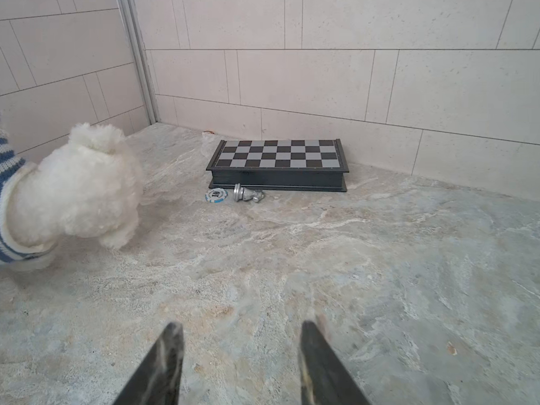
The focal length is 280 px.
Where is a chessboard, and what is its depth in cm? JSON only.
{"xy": [272, 164], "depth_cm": 50.8}
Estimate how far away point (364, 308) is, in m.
0.308
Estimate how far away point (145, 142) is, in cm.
75.2
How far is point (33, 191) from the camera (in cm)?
30.5
